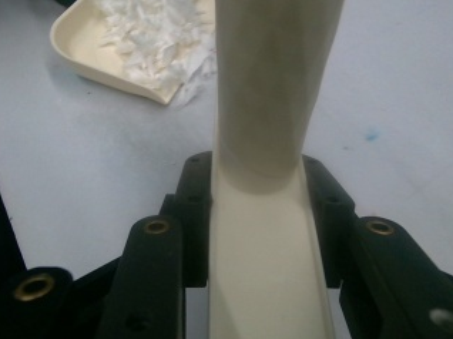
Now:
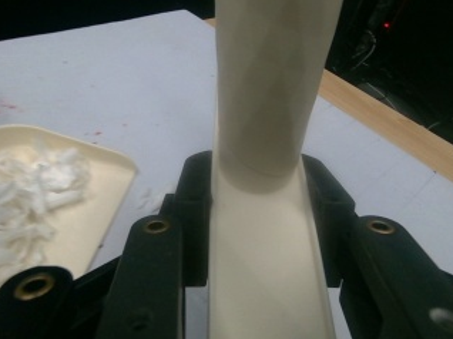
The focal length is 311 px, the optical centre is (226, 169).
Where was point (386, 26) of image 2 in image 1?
out of view
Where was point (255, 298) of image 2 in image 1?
moved
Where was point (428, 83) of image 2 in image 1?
out of view
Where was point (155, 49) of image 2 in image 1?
out of view
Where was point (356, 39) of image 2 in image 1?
out of view
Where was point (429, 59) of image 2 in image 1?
out of view
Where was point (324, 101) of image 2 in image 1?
out of view
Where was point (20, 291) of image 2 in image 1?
on the gripper
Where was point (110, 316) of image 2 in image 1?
on the gripper
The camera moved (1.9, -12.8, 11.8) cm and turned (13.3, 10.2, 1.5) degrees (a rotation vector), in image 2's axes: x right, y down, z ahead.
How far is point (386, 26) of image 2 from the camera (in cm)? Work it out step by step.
Match in image 1: out of view, so can't triangulate
Estimated depth ~ 161.4 cm
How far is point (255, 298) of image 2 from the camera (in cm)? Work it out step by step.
Match in image 1: it moved, so can't triangulate
Estimated depth ~ 6.8 cm
